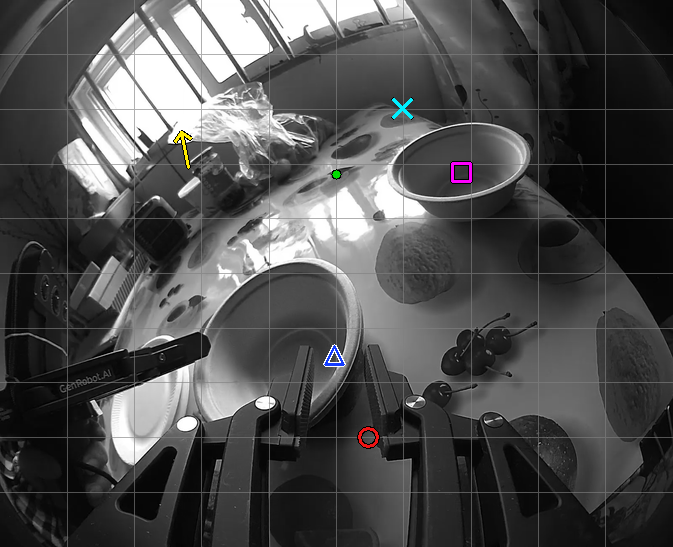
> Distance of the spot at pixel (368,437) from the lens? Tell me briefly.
Roughly 14 centimeters.
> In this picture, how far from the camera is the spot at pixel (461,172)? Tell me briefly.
About 23 centimeters from the camera.
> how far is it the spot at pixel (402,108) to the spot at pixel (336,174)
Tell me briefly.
Somewhere around 43 centimeters.
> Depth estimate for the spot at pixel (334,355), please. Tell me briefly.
18 centimeters from the camera.
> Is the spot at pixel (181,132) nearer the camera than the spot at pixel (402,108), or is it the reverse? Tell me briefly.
Should be the spot at pixel (181,132).
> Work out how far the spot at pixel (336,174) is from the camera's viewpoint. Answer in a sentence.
The depth is 37 centimeters.
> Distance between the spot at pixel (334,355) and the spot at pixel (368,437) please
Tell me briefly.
About 6 centimeters apart.
